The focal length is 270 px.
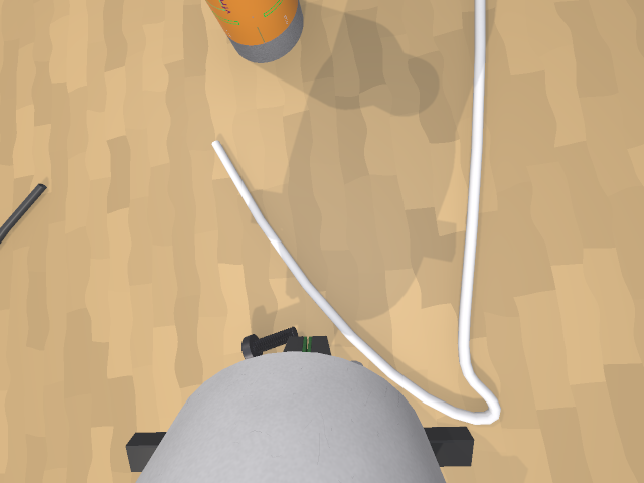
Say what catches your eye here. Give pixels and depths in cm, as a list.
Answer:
- bolt (265,343): 15.4 cm

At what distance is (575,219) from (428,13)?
5.86 inches

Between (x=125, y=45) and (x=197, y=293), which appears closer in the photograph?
(x=197, y=293)

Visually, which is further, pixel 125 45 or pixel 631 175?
pixel 125 45

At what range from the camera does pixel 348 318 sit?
0.519ft

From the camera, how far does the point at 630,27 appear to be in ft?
0.488

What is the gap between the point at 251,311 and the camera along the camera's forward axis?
16.9cm

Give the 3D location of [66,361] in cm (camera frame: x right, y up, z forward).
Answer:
(-17.5, -8.3, 18.7)

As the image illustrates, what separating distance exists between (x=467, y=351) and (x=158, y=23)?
30.2 centimetres

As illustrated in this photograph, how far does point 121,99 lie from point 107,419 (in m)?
0.223

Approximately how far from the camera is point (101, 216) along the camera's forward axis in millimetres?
195

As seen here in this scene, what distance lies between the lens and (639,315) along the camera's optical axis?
0.135 meters

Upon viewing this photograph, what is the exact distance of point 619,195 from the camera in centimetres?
14.1

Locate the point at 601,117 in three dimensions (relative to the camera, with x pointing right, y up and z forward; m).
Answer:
(0.150, 0.067, 0.147)

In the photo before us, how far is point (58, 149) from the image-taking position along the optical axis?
0.208m

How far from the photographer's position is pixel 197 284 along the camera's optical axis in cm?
17.7

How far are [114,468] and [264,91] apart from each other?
26.3 cm
